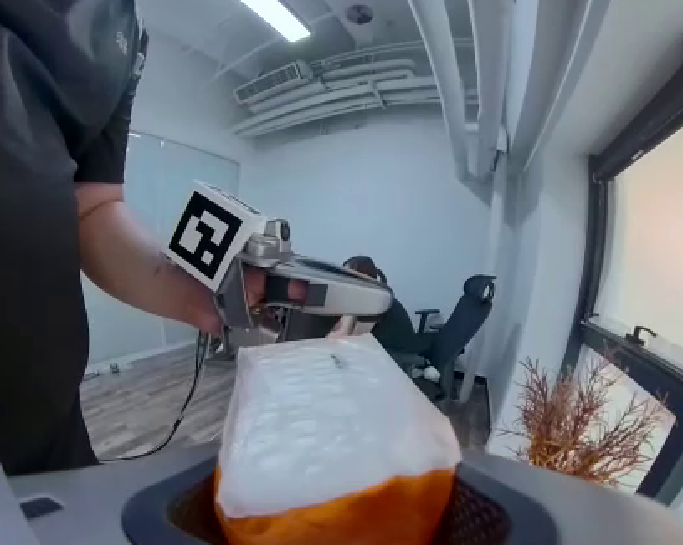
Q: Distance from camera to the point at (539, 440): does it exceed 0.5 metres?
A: No
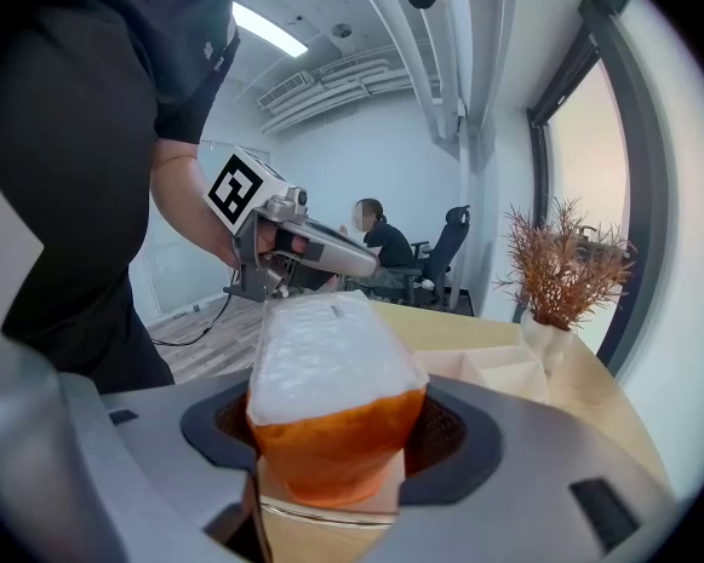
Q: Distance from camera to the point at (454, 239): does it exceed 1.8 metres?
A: No
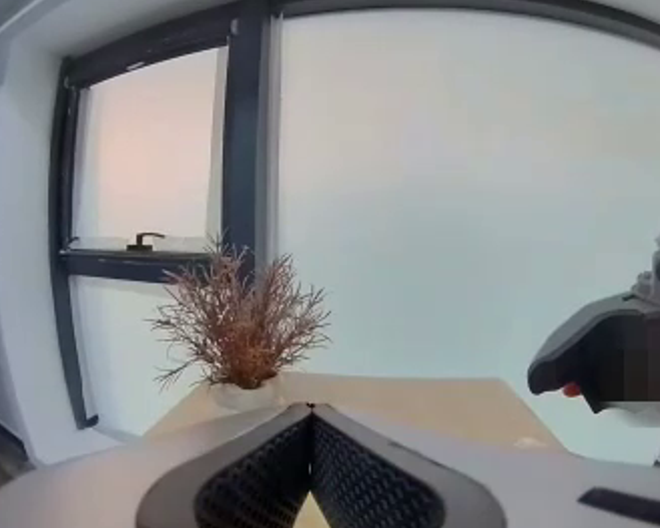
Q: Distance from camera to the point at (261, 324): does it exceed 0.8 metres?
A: No
